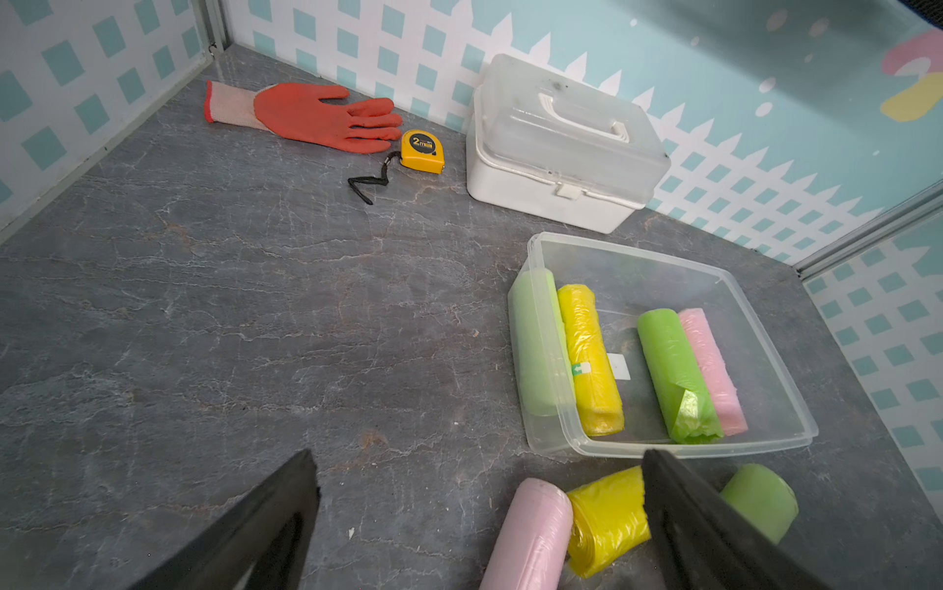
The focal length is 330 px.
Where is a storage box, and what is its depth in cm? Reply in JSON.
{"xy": [565, 150], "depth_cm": 40.7}
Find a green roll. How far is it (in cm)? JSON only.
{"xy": [689, 414], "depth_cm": 34.5}
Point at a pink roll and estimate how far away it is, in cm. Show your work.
Pixel: (525, 566)
Endpoints: (500, 531), (565, 554)
Size in the image = √((565 - 500)² + (554 - 531)²) = 69 px
Real size ≈ 4.8 cm
Distance from the camera = focal length · real size / size in the image = 330 · 4.8 / 69 = 23.0 cm
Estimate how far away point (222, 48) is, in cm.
48.3
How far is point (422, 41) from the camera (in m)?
0.484
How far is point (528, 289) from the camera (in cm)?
33.4
